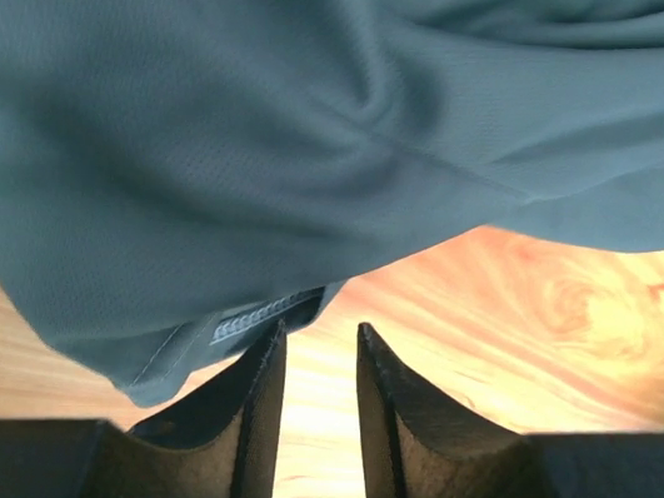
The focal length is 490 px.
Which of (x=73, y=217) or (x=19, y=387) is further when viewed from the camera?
(x=19, y=387)

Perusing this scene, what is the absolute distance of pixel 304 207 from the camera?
125 mm

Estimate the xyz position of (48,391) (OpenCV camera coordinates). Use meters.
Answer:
(-0.091, 0.045, 0.151)

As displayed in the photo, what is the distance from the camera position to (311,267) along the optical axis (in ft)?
0.452

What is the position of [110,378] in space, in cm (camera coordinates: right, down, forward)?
(-6.3, 3.7, 13.7)

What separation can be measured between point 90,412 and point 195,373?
0.038 meters

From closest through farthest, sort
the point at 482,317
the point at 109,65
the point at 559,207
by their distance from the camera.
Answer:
the point at 109,65 < the point at 559,207 < the point at 482,317

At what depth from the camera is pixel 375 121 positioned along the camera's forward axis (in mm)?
128

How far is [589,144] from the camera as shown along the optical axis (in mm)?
154

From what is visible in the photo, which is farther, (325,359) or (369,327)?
(325,359)

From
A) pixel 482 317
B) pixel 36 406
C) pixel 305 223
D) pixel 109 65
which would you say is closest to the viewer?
pixel 109 65

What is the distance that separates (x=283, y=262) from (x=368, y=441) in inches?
2.06

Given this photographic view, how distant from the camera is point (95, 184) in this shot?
0.109 metres

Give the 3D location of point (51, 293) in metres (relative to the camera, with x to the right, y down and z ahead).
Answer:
(-0.066, 0.010, 0.112)

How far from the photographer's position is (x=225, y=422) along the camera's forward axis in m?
0.073

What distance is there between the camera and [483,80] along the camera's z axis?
128 millimetres

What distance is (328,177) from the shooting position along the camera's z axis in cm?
12.6

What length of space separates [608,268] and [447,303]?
106 mm

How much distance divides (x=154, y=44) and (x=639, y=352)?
14.33 inches

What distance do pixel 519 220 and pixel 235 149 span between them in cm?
12.4

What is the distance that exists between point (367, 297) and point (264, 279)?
0.225ft

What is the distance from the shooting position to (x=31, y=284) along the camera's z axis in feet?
0.366

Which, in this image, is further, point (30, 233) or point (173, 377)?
point (173, 377)
